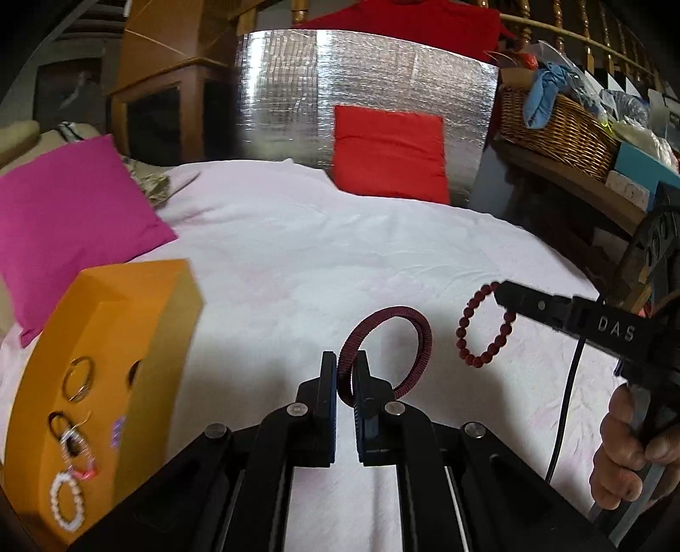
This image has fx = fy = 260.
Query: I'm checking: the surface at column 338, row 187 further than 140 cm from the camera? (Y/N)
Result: N
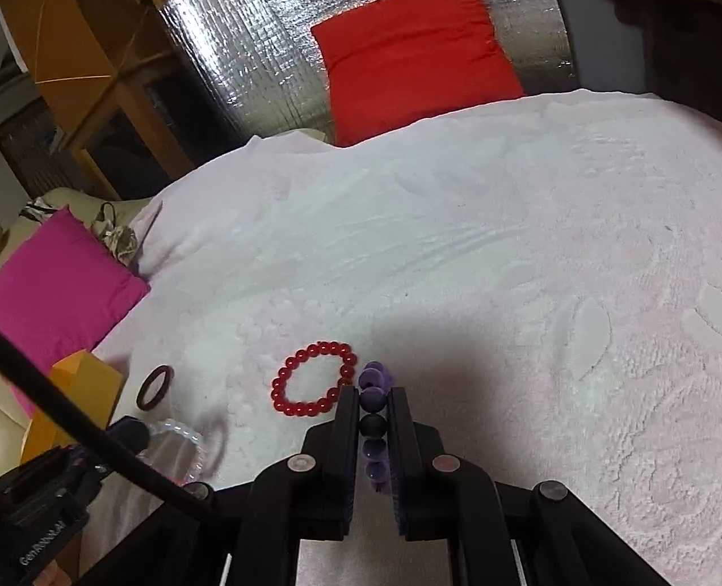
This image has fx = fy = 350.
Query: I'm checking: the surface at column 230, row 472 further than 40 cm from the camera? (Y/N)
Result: N
